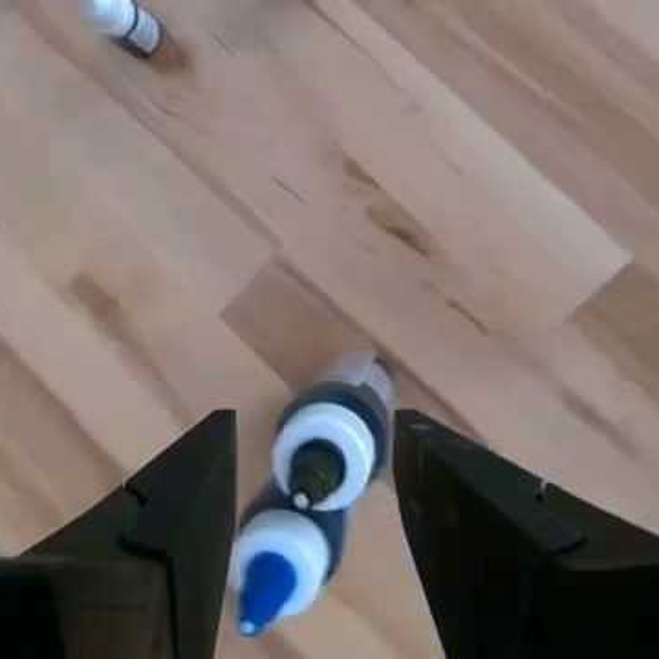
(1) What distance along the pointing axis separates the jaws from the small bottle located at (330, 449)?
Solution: ~4.2 cm
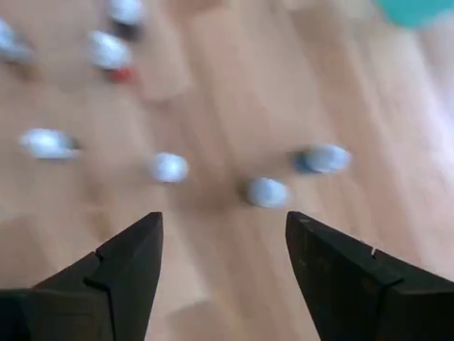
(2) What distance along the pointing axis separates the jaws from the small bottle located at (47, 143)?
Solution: ~6.9 cm
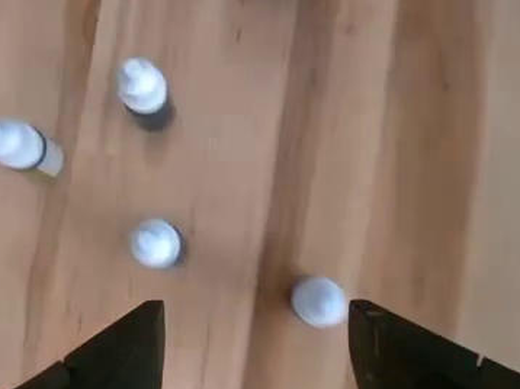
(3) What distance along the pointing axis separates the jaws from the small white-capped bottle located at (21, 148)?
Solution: ~7.6 cm
